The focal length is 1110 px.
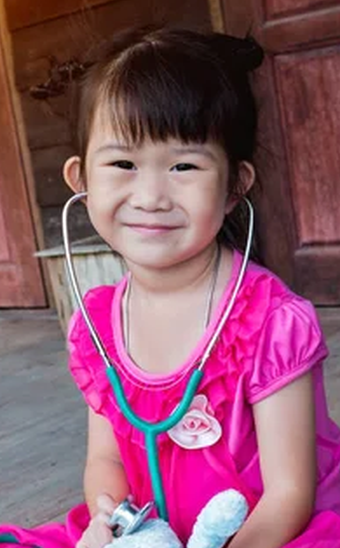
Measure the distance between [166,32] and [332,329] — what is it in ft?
5.74

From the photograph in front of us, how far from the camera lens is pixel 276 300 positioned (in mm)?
1287

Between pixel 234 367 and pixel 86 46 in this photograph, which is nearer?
pixel 234 367

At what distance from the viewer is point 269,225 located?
3.18 m

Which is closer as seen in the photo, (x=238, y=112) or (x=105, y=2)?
(x=238, y=112)

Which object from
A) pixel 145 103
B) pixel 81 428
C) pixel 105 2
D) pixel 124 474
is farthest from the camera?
pixel 105 2

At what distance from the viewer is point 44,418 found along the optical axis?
2522 millimetres

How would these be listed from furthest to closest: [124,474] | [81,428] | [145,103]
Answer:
[81,428] → [124,474] → [145,103]

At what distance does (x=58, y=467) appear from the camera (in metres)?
2.13

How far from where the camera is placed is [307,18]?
117 inches

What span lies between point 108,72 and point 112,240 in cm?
19

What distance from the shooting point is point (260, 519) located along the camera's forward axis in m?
1.23

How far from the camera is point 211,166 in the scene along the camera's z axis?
124cm

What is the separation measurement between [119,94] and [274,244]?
1.99 meters

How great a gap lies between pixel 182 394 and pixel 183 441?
55 millimetres

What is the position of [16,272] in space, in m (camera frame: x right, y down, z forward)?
(-0.56, -0.01, 4.06)

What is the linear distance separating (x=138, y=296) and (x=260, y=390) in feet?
0.76

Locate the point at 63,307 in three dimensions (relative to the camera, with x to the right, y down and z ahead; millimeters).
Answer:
(-322, 101, 3360)

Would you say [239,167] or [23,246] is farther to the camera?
[23,246]

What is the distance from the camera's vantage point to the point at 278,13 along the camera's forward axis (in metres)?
3.04

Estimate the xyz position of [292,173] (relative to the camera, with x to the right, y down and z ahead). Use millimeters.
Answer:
(340, -281, 3120)

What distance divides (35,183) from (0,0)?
24.4 inches

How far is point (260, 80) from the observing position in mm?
3105
